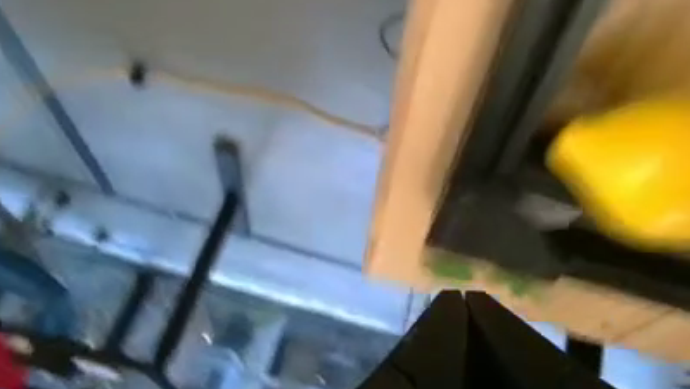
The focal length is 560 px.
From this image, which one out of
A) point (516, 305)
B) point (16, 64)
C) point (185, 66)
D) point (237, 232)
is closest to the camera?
point (516, 305)

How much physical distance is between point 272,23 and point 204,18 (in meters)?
0.15

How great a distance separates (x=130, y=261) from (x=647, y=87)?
266.3 cm

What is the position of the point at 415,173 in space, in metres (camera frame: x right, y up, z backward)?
(0.030, 0.009, -0.233)

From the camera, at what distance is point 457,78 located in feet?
0.59

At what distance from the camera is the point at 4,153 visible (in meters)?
2.08

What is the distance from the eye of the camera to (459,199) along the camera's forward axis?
199 millimetres

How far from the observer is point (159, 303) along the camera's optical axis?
99.68 inches

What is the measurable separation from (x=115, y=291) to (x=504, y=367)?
269.7 centimetres

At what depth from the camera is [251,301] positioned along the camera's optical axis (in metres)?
2.83

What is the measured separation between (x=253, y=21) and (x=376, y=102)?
0.31 metres

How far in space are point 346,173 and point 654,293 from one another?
1.36 metres

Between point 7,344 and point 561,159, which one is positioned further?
point 7,344

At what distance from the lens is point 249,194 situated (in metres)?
1.86

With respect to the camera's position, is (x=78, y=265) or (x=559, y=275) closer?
(x=559, y=275)

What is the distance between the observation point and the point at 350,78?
1.24 meters

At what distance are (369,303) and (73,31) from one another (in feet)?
5.20

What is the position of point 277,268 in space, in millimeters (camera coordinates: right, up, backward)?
(-277, -317, -2420)

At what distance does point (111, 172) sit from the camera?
1982 millimetres

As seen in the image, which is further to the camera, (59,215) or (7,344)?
(59,215)

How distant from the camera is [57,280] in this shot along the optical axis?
2402 millimetres

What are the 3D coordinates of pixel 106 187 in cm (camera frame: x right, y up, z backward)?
(-83.9, 2.1, -212.6)

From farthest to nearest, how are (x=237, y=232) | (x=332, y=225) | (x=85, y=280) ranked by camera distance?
(x=85, y=280) → (x=237, y=232) → (x=332, y=225)
